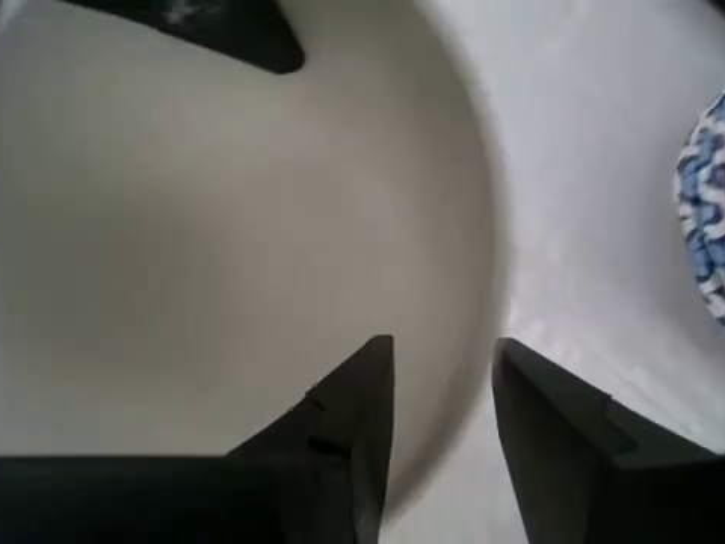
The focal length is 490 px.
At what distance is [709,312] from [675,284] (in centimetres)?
2.5

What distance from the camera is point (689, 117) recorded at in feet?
0.925

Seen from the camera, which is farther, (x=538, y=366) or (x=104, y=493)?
(x=538, y=366)

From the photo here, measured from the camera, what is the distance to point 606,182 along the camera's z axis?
277 mm

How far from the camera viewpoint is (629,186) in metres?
0.277

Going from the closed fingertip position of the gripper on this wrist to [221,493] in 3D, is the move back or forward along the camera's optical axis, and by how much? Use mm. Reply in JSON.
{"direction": "back", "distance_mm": 73}

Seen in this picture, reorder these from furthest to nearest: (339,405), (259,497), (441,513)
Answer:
1. (441,513)
2. (339,405)
3. (259,497)

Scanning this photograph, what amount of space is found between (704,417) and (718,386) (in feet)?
0.066

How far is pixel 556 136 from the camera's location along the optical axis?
0.279 meters

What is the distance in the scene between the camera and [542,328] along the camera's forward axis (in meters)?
0.268

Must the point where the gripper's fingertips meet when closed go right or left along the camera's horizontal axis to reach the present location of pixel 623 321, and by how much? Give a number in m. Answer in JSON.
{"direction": "right", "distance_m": 0.130}

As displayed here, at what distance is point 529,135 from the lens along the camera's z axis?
279 millimetres

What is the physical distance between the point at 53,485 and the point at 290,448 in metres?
0.029

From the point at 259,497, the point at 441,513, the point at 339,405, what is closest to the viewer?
the point at 259,497

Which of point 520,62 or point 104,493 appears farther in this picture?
point 520,62

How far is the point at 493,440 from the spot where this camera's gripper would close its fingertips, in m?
0.175

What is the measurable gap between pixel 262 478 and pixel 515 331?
250 mm

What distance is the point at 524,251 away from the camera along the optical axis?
0.272 m

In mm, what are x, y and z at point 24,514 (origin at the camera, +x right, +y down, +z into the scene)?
(-24, 17, 37)

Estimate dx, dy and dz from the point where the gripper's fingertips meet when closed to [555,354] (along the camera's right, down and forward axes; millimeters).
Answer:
(89, 26, 158)

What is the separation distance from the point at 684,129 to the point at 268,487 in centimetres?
33.3

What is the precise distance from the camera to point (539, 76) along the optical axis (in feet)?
0.926

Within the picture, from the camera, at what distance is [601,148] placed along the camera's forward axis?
0.915 feet

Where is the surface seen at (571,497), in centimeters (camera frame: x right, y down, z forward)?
(2.8, 3.1, 6.5)

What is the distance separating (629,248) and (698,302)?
5.2 centimetres

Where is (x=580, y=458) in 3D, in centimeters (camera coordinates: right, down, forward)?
(2.8, 2.4, 6.2)

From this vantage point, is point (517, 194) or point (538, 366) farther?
point (517, 194)
